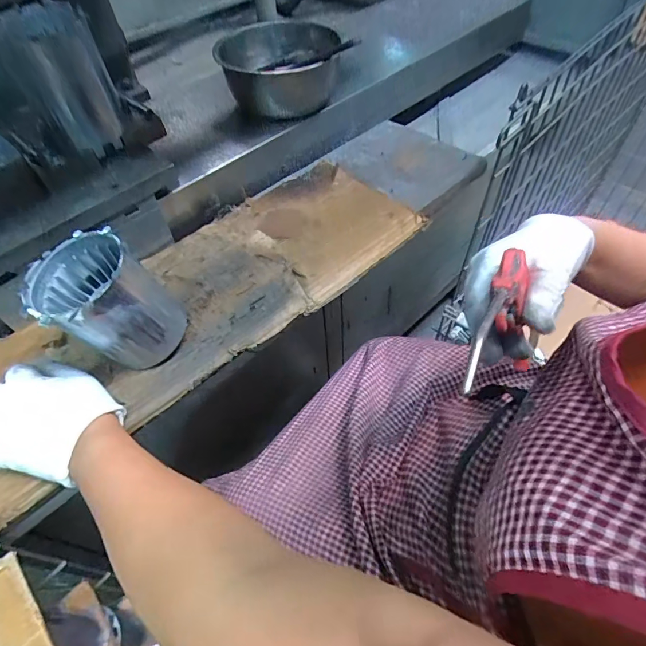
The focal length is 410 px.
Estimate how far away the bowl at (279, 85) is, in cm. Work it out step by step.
Edges: (214, 58), (339, 58)
Actual size ~ 19.2 cm
Size in the image = 339 - 214 = 125 px
Depth = focal length * actual size / size in the image = 410 * 19.2 / 125 = 63.0 cm
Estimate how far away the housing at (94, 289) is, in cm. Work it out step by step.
Edges: (50, 250), (157, 366)
Actual size ~ 15.3 cm
Size in the image = sqrt((157 - 50)**2 + (366 - 250)**2) = 158 px
Depth = focal length * actual size / size in the image = 410 * 15.3 / 158 = 39.7 cm
